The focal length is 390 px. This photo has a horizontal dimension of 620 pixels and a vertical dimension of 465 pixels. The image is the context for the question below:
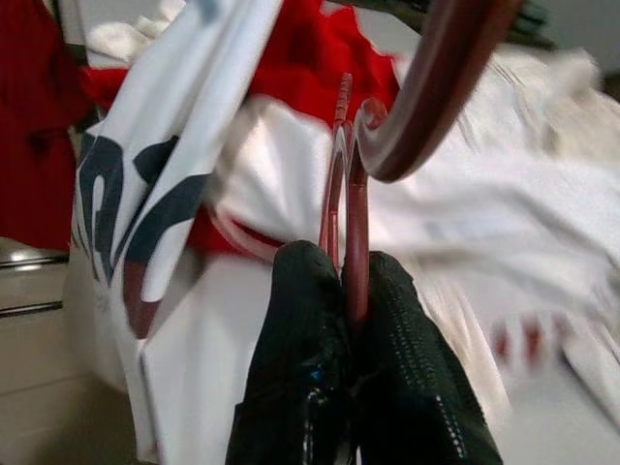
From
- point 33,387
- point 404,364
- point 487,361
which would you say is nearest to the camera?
point 404,364

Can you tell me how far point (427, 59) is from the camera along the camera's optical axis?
0.062 m

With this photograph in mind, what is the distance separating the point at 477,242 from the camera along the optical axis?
0.238m

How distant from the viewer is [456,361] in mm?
62

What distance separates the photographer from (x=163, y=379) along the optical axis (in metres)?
0.207

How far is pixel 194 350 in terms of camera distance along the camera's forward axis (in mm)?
218

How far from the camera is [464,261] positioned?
238 mm

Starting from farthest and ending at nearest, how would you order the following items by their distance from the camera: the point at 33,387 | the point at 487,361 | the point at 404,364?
the point at 33,387
the point at 487,361
the point at 404,364

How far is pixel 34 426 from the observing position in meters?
0.801

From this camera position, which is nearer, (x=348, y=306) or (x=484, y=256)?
(x=348, y=306)

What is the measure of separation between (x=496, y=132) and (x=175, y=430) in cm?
29.1

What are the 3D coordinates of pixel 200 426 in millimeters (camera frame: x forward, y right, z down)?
(196, -55, 99)

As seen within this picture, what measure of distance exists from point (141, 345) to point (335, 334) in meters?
0.188

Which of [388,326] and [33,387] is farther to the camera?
[33,387]

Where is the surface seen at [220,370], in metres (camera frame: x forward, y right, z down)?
(0.215, -0.049, 0.078)

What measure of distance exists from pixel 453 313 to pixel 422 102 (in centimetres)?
18.6

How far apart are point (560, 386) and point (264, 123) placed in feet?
0.796

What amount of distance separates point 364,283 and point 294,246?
2.2 centimetres

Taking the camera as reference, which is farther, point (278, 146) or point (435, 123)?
point (278, 146)

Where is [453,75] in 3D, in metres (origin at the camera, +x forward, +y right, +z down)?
(0.061, 0.023, -0.024)

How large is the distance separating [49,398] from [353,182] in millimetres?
1008

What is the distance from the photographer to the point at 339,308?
69 mm

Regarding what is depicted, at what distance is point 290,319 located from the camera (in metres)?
0.066
